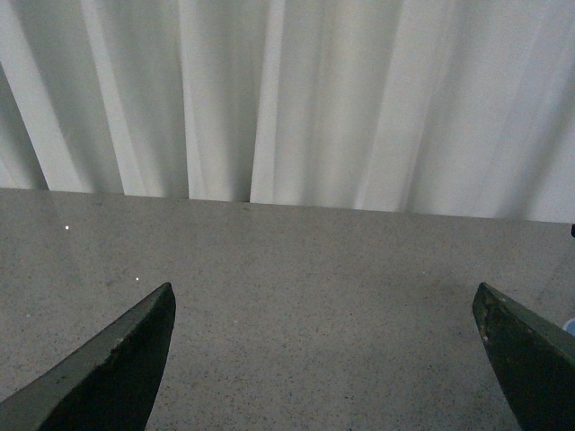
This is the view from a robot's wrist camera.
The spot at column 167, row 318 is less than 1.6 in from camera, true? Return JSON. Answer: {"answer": false}
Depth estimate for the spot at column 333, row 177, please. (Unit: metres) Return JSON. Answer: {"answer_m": 0.680}
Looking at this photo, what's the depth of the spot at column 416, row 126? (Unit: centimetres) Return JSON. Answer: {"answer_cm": 59.2}
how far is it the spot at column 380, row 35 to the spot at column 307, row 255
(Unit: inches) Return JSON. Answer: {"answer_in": 13.8}
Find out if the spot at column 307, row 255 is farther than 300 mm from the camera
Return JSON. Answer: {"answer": true}
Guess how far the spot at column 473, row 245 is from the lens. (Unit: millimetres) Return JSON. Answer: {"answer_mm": 600}
